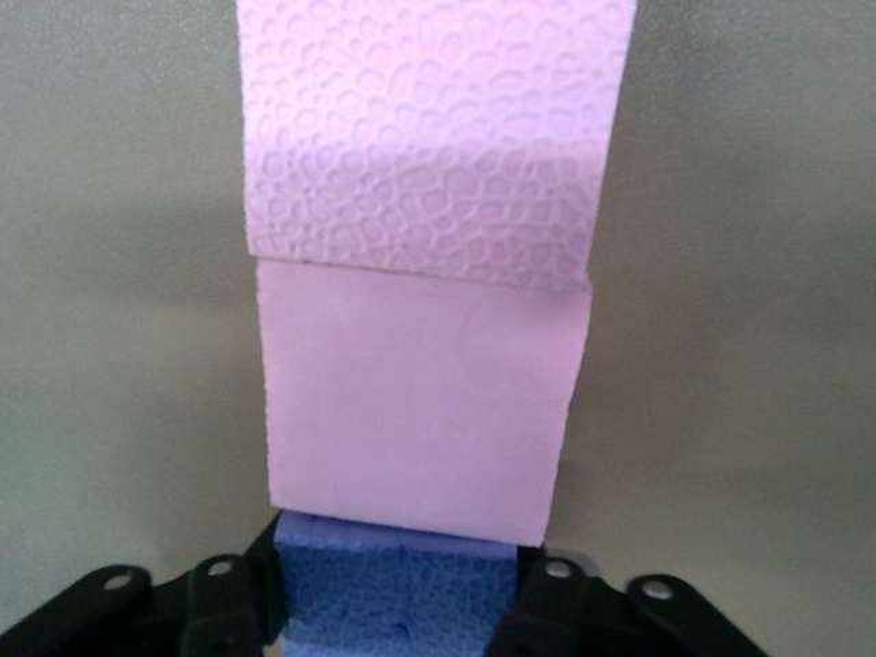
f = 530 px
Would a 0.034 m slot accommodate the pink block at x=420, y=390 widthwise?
No
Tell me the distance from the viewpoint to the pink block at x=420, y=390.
About 107 mm
